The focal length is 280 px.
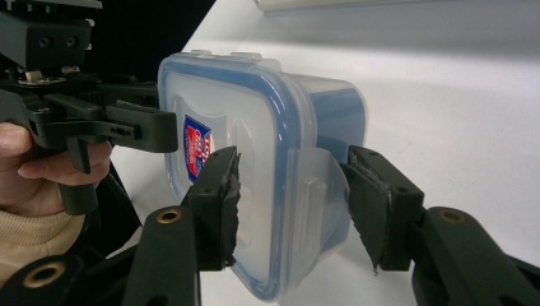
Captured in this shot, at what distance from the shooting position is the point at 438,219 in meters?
0.065

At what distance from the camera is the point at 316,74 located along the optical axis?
24.1 cm

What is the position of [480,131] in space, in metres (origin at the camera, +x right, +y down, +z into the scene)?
(0.112, -0.011, 0.145)

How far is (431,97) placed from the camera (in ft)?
0.556

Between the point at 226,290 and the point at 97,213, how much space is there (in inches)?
11.22

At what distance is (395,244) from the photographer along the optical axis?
0.072 m

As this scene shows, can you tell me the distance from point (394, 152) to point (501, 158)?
5.1 cm

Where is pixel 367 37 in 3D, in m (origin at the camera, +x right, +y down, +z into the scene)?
(0.079, -0.093, 0.223)

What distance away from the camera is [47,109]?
14.9 cm

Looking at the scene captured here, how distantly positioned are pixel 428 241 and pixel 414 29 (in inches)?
7.30

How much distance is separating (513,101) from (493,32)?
0.163ft

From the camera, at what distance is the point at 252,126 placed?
0.094m

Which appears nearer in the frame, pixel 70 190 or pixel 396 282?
pixel 396 282

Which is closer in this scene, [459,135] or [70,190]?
[459,135]

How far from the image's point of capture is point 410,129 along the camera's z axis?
0.169 meters

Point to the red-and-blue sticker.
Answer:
(198, 148)

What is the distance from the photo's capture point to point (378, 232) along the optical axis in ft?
0.244
